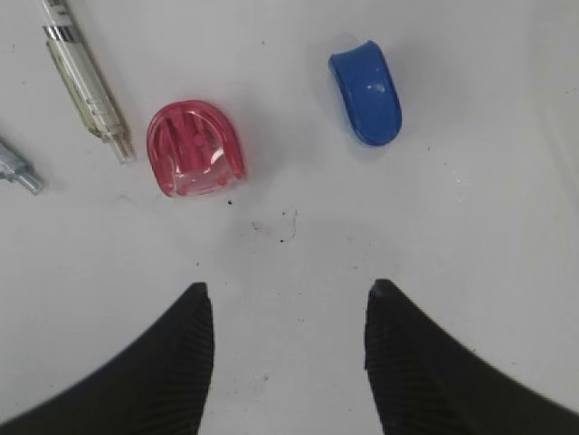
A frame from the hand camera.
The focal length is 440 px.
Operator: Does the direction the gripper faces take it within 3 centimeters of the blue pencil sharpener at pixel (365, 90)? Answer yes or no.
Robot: no
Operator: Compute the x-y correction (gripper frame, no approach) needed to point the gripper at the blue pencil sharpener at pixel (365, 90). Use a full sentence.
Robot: To center the blue pencil sharpener at pixel (365, 90) on the tool axis, the gripper moves 3.0 centimeters right and 4.3 centimeters up.
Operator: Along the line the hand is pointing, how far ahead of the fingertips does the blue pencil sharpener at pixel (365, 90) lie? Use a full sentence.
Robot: Along where the gripper points, the separation between its tips and the blue pencil sharpener at pixel (365, 90) is 6.4 centimeters.
